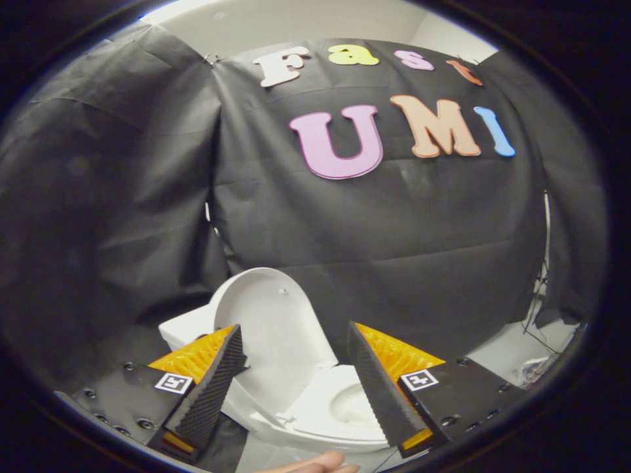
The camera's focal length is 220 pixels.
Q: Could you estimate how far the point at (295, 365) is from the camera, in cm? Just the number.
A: 42.7
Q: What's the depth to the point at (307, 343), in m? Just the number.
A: 0.502
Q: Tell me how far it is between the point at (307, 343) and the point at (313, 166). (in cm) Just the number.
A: 61.0
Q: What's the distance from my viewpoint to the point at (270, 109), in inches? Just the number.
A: 25.8
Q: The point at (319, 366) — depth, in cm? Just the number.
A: 48.9
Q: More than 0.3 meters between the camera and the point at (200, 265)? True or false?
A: True.
